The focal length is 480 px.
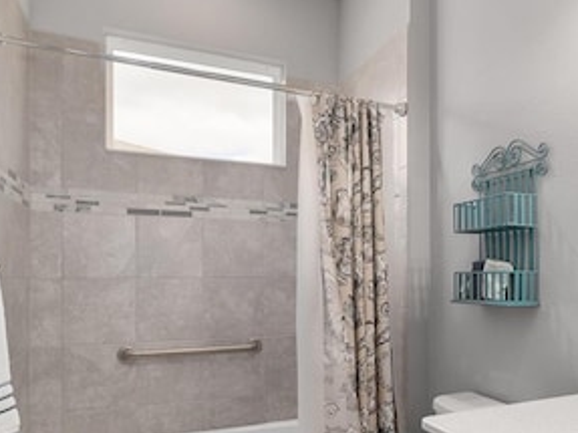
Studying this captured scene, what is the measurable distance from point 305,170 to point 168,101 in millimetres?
1129

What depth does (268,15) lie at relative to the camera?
2995mm

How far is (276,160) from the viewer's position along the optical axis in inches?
117

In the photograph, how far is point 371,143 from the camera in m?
2.15

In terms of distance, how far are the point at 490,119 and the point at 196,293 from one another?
68.1 inches

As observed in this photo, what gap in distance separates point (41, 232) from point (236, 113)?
46.5 inches

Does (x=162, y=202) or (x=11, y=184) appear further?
(x=162, y=202)

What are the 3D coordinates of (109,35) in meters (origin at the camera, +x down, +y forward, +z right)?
(-0.87, 2.79, -0.85)

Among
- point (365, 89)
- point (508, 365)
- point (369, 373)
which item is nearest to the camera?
point (508, 365)

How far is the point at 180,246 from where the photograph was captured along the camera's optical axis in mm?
2712

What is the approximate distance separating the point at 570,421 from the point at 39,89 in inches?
104

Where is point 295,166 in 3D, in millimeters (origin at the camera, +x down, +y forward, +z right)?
(-274, 2957, 72)

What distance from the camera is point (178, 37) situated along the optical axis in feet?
9.36

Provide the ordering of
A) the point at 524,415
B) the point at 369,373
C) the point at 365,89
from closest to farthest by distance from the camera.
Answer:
the point at 524,415 < the point at 369,373 < the point at 365,89

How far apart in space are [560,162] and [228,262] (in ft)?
5.99

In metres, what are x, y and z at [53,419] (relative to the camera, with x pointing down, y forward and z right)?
(0.98, 2.41, -1.08)

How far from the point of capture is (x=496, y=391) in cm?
162

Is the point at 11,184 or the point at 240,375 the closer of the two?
the point at 11,184

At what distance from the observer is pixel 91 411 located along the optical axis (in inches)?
97.1

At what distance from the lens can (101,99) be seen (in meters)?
2.72

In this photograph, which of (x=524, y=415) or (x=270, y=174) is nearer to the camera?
(x=524, y=415)

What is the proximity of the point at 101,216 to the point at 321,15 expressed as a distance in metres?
1.70

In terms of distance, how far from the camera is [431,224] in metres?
2.12
